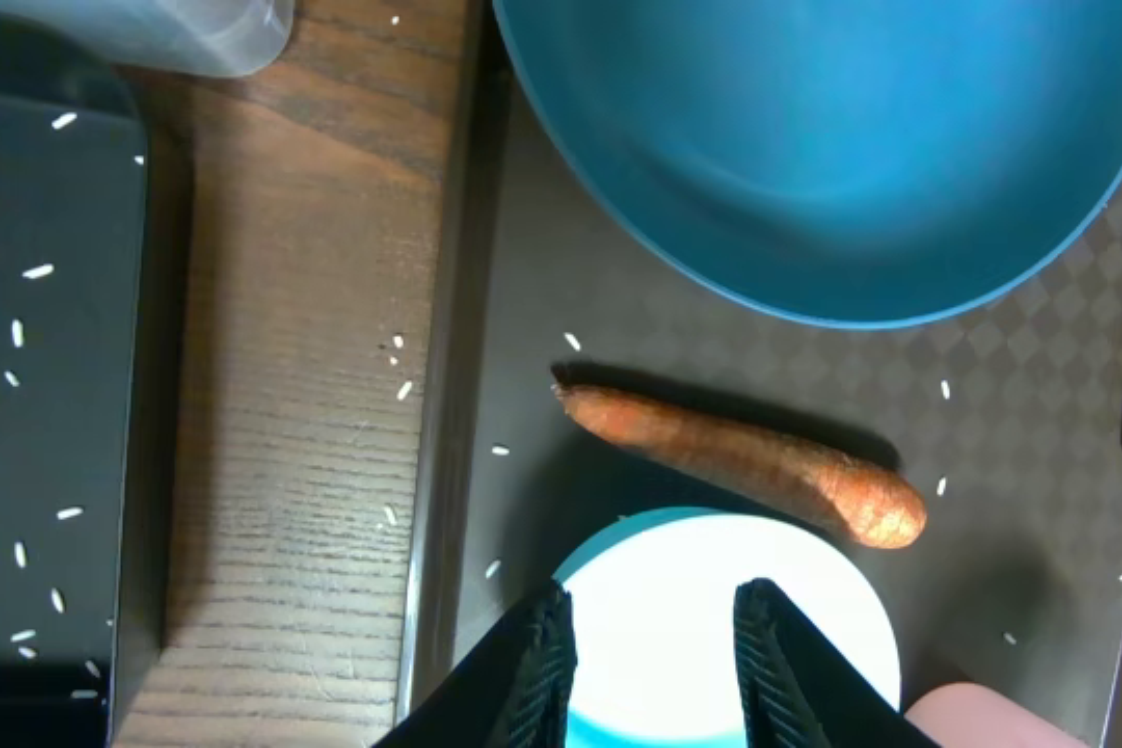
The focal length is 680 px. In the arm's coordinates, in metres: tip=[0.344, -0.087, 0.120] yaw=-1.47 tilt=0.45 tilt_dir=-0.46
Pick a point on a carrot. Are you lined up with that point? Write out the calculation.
Carrot: pixel (792, 474)
Spot straight below the gripper: (546, 449)
Error right in the image ≈ 0.078 m
Error up in the image ≈ -0.008 m
Image right, in the arm's axes = (cos(yaw), sin(yaw)) = (cos(-1.47), sin(-1.47)) = (0.101, -0.995)
Image up, in the arm's axes = (-sin(yaw), cos(yaw)) = (0.995, 0.101)
Move = error right × image right + error up × image up = 0.078 × (0.101, -0.995) + (-0.008) × (0.995, 0.101) = (0.000, -0.078) m
Goal = tip + move = (0.344, -0.087) + (0.000, -0.078) = (0.344, -0.165) m
Length of the move = √(0.000² + (-0.078)²) = 0.078 m
Lined up (within 0.02 m)? 0.078 ≥ 0.02, so no
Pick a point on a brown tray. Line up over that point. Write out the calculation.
Brown tray: pixel (1054, 520)
Spot straight below the gripper: (546, 449)
Error right in the image ≈ 0.198 m
Error up in the image ≈ -0.035 m
Image right, in the arm's axes = (cos(yaw), sin(yaw)) = (cos(-1.47), sin(-1.47)) = (0.101, -0.995)
Image up, in the arm's axes = (-sin(yaw), cos(yaw)) = (0.995, 0.101)
Move = error right × image right + error up × image up = 0.198 × (0.101, -0.995) + (-0.035) × (0.995, 0.101) = (-0.015, -0.201) m
Goal = tip + move = (0.344, -0.087) + (-0.015, -0.201) = (0.329, -0.288) m
Length of the move = √((-0.015)² + (-0.201)²) = 0.202 m
Lined up before moving (within 0.02 m)? 0.202 ≥ 0.02, so no
